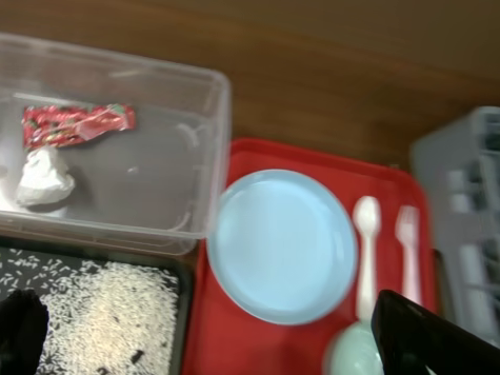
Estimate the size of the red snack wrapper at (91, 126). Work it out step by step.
Real size ≈ 13.2 cm
Opposite edges: (23, 128), (134, 125)
Apparent size = √((134 − 23)² + (128 − 125)²) = 111 px
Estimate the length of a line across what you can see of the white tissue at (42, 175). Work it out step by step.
Real size ≈ 5.8 cm
Opposite edges: (39, 148), (46, 202)
Apparent size = √((46 − 39)² + (202 − 148)²) = 54 px
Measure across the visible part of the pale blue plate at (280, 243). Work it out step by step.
Real size ≈ 18.3 cm
Opposite edges: (260, 319), (307, 177)
Apparent size = √((307 − 260)² + (319 − 177)²) = 150 px
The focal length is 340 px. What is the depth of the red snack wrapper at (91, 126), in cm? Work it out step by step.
Depth = focal length × real size ÷ apparent size = 340 × 13.2 ÷ 111 = 40.4 cm
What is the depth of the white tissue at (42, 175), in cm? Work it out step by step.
Depth = focal length × real size ÷ apparent size = 340 × 5.8 ÷ 54 = 36.5 cm
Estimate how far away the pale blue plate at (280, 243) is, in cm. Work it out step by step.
Depth = focal length × real size ÷ apparent size = 340 × 18.3 ÷ 150 = 41.5 cm
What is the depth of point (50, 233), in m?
0.357
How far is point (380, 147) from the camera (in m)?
0.500
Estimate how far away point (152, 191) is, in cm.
42.3
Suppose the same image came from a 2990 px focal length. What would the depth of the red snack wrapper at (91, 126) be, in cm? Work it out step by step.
Depth = focal length × real size ÷ apparent size = 2990 × 13.2 ÷ 111 = 355.6 cm
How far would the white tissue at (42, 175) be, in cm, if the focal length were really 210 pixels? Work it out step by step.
Depth = focal length × real size ÷ apparent size = 210 × 5.8 ÷ 54 = 22.6 cm
